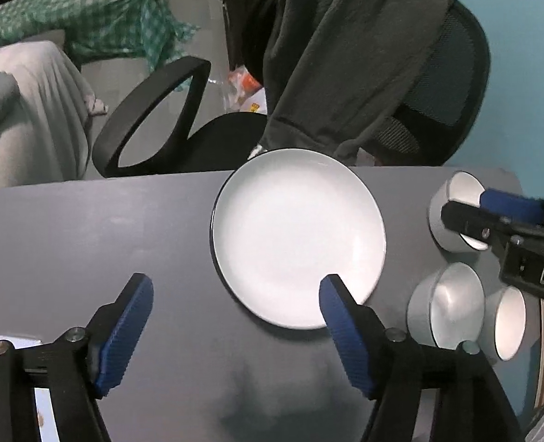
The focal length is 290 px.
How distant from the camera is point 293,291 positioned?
10.51 inches

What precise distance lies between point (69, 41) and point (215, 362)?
1.423 metres

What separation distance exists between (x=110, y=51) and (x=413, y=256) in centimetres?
142.9

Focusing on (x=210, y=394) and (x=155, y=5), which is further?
(x=155, y=5)

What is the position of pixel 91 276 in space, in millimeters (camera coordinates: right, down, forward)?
(-175, 58, 235)

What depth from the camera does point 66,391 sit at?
4.8cm

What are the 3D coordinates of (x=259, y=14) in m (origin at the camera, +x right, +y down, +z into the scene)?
(-0.009, -0.331, 0.370)

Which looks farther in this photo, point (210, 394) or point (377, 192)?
point (377, 192)

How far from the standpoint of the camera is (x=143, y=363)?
0.225 metres

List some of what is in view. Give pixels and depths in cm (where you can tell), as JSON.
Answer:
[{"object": "dark grey garment", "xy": [352, 38], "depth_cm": 37.3}, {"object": "white plate", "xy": [299, 237], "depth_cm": 28.5}, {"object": "phone", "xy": [19, 342], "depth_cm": 18.6}, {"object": "black office chair", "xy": [153, 112]}, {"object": "grey table", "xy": [98, 242], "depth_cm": 24.6}]

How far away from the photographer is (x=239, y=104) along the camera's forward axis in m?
1.004

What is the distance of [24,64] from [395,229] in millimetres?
1023

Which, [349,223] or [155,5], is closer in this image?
[349,223]

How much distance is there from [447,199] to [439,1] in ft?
0.971

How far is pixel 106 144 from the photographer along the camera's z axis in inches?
13.50

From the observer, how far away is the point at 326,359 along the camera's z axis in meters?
0.266

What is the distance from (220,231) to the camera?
0.804 feet

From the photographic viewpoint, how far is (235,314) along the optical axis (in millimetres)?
260
